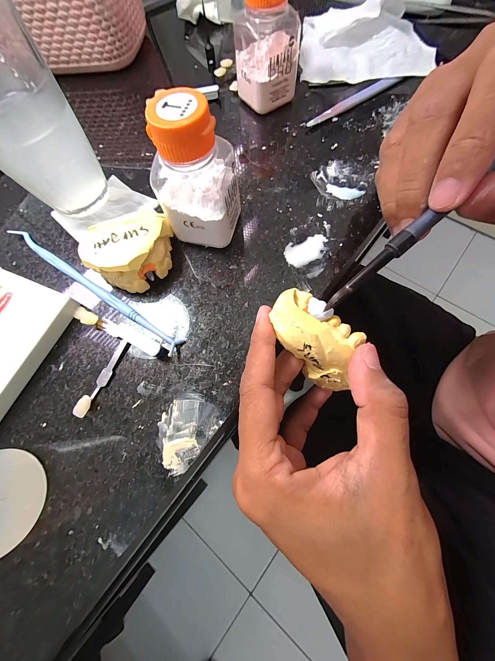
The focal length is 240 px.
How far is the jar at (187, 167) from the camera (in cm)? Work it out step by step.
Opposite edges: (182, 87), (203, 246)
True span ≈ 9.2 cm
Apparent span = √((203 - 182)² + (246 - 87)²) = 160 px
Distance from the camera = focal length · true span / apparent span = 240 · 9.2 / 160 = 13.8 cm
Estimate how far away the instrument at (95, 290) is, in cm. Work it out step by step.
Opposite edges: (10, 230), (176, 346)
True span ≈ 13.6 cm
Apparent span = √((176 - 10)² + (346 - 230)²) = 203 px
Distance from the camera = focal length · true span / apparent span = 240 · 13.6 / 203 = 16.1 cm
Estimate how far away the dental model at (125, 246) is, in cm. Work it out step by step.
Opposite edges: (77, 249), (172, 249)
True span ≈ 6.1 cm
Apparent span = 172 - 77 = 95 px
Distance from the camera = focal length · true span / apparent span = 240 · 6.1 / 95 = 15.4 cm
